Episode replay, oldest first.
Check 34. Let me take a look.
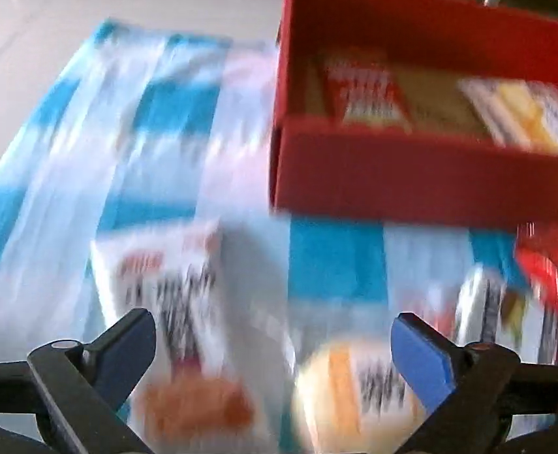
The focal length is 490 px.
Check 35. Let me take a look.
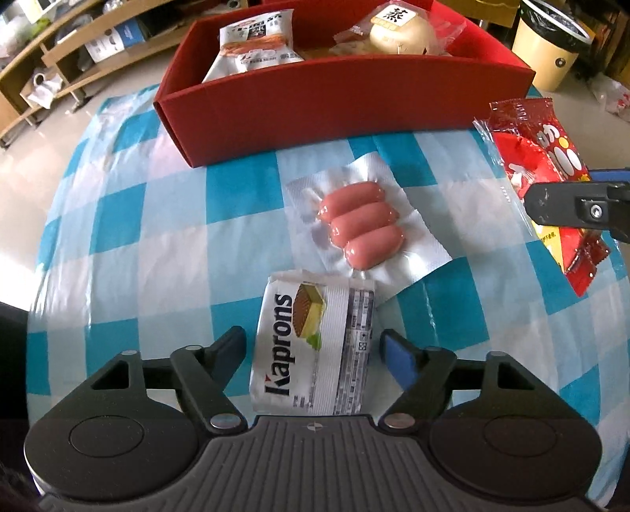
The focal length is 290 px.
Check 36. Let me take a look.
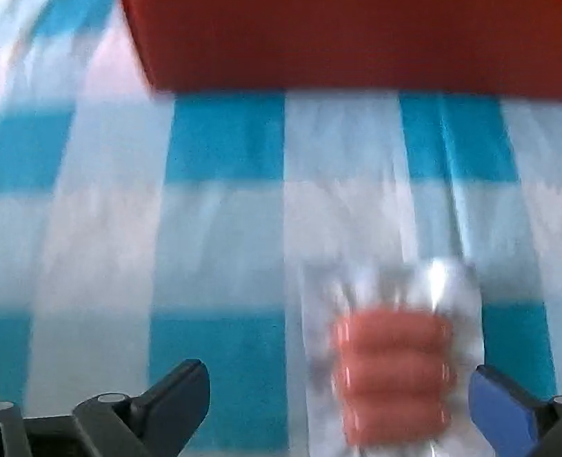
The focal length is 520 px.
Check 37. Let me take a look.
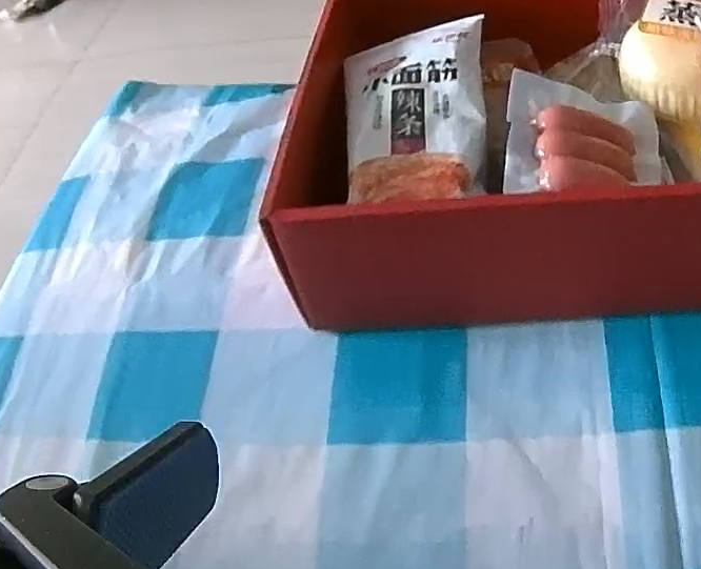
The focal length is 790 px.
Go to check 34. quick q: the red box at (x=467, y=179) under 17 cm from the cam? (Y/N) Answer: N
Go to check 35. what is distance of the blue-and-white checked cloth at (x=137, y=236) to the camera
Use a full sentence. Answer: The blue-and-white checked cloth at (x=137, y=236) sits 19.0 cm from the camera.
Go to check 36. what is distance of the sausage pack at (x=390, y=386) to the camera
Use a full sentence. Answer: The sausage pack at (x=390, y=386) lies at roughly 17.6 cm from the camera.
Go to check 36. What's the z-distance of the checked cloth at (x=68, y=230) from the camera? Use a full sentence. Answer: The depth of the checked cloth at (x=68, y=230) is 22.2 cm.
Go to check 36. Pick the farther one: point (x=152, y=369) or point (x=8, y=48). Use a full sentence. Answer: Checking point (x=152, y=369) against point (x=8, y=48), the farther from the camera turns out to be point (x=8, y=48).
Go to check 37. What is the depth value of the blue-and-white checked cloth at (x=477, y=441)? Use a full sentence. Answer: Relative to the camera, the blue-and-white checked cloth at (x=477, y=441) sits at a depth of 29.0 cm.
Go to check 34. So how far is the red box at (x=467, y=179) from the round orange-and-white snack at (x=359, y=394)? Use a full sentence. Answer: Measured in 3D, the distance from the red box at (x=467, y=179) to the round orange-and-white snack at (x=359, y=394) is 13.0 cm.
